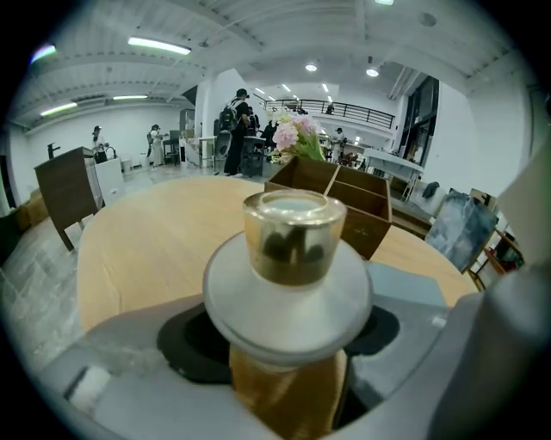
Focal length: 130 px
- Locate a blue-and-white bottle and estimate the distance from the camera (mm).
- The camera can't see the blue-and-white bottle from here.
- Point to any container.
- (x=293, y=249)
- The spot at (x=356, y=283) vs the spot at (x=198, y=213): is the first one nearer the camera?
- yep
